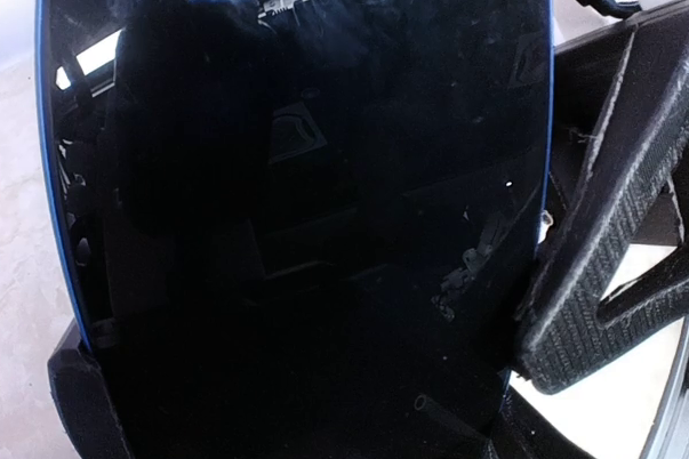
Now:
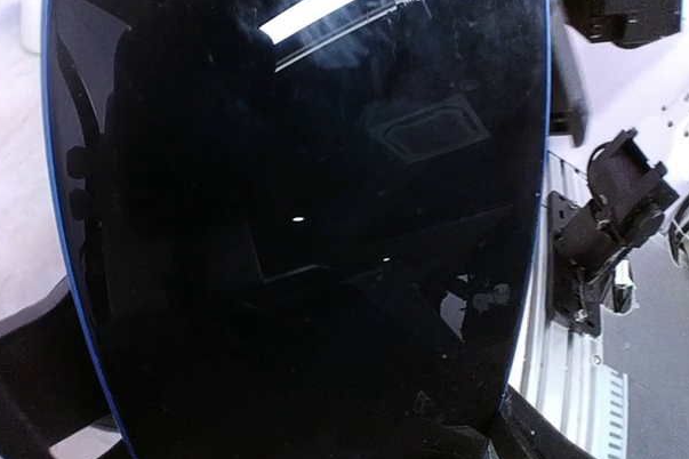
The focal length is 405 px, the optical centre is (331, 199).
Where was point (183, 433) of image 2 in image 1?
on the gripper
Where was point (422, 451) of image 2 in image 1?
on the gripper
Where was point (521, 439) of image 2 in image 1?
on the gripper
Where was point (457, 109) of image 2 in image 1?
moved
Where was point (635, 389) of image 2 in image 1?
out of view
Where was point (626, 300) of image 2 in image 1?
out of view
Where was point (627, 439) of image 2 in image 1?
out of view
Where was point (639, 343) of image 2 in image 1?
out of view
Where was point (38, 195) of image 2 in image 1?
hidden
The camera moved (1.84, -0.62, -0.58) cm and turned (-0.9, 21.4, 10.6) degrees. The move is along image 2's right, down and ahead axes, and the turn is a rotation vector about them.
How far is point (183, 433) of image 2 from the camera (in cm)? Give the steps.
Same point in image 1: it moves with the camera, so can't triangulate
Estimated depth ≈ 6.0 cm
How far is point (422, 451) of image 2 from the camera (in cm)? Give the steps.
Same point in image 1: it moves with the camera, so can't triangulate
Estimated depth ≈ 6.9 cm
